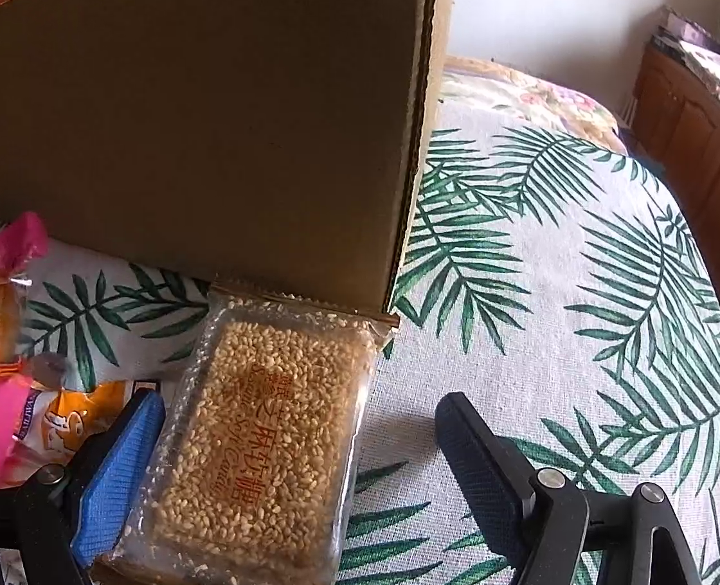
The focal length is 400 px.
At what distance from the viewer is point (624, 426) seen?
0.121m

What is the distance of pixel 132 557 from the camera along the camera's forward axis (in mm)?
67

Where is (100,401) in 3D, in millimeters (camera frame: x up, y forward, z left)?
(-34, 99, 78)

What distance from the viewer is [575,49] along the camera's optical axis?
1.417 metres

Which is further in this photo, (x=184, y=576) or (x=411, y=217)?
(x=411, y=217)

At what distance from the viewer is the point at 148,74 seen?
76 mm

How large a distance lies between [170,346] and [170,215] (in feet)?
0.155

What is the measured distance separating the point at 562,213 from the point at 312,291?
0.147 meters

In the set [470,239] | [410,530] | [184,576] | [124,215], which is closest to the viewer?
[184,576]

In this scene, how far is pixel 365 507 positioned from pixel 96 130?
139 millimetres

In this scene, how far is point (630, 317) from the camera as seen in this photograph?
15.2 centimetres

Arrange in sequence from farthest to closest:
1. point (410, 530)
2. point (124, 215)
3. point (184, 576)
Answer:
point (124, 215) → point (410, 530) → point (184, 576)

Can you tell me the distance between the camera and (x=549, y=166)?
22.1 centimetres

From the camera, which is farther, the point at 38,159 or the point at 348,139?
the point at 38,159

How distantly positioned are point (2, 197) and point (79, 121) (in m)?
0.113

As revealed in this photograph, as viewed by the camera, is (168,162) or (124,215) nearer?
(168,162)

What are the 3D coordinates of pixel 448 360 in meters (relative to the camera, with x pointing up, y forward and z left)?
(-0.024, 0.136, -0.031)

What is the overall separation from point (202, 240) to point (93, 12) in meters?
0.083

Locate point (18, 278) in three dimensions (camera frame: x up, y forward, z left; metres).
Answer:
(0.006, 0.116, 0.136)

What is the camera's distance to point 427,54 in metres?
0.065

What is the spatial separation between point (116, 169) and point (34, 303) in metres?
0.087

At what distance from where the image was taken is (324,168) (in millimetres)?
91

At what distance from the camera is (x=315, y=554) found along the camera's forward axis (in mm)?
77
